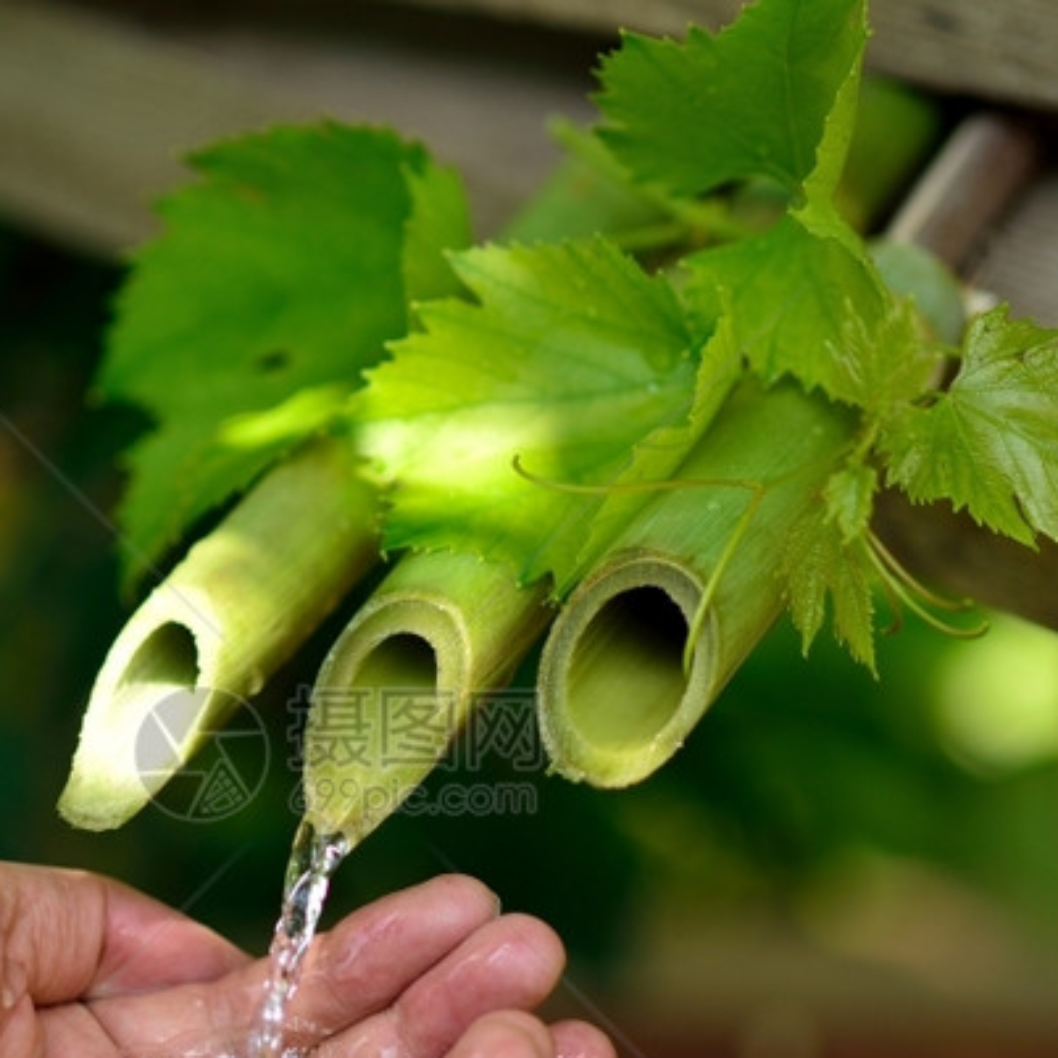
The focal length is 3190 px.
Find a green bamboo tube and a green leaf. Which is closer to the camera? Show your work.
Green bamboo tube: at (664, 590), depth ≈ 46.2 cm
Green leaf: at (267, 309), depth ≈ 51.6 cm
Comparison: 46.2 < 51.6
Closer to the camera: green bamboo tube
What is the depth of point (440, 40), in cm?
67.9
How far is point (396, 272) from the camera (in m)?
0.505
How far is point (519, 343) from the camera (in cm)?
46.9
